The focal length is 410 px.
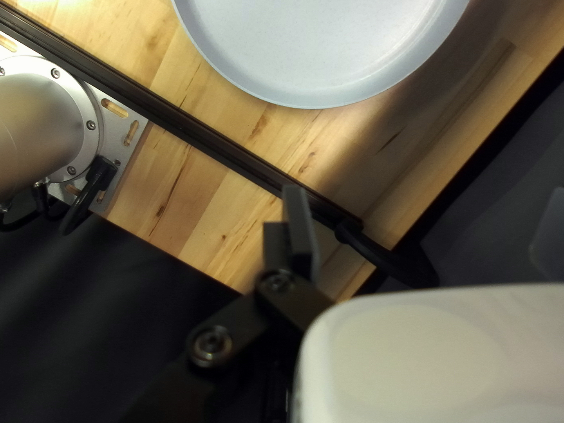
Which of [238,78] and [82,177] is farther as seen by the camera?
[82,177]

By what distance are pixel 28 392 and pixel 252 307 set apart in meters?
0.36

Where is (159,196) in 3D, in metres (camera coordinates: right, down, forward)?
(-0.131, -0.016, 0.436)

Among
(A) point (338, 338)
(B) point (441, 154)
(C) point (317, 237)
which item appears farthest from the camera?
(C) point (317, 237)

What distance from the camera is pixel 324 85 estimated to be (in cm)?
38.1

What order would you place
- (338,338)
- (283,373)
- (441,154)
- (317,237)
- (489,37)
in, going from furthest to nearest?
(317,237) > (441,154) > (489,37) > (283,373) > (338,338)

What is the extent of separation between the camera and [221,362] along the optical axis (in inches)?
3.47

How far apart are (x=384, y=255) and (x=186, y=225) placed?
20.9 cm

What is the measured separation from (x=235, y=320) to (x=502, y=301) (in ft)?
0.18

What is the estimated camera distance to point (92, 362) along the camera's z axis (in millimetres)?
395

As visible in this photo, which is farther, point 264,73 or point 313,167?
point 313,167

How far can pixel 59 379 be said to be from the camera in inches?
14.73

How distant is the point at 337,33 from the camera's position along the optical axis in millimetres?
365

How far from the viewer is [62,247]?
463 millimetres

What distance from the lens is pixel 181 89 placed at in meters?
0.39

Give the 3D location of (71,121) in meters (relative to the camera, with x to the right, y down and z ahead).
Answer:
(-0.196, -0.084, 0.373)

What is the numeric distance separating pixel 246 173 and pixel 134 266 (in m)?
0.18

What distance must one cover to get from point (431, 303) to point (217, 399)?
1.89 inches

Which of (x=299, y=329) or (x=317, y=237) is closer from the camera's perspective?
(x=299, y=329)

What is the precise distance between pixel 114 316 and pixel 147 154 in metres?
0.18

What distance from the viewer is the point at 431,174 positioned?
1.362ft

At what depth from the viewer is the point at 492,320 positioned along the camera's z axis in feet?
0.24

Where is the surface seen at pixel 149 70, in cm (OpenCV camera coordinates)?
(-12.6, -13.4, 38.5)
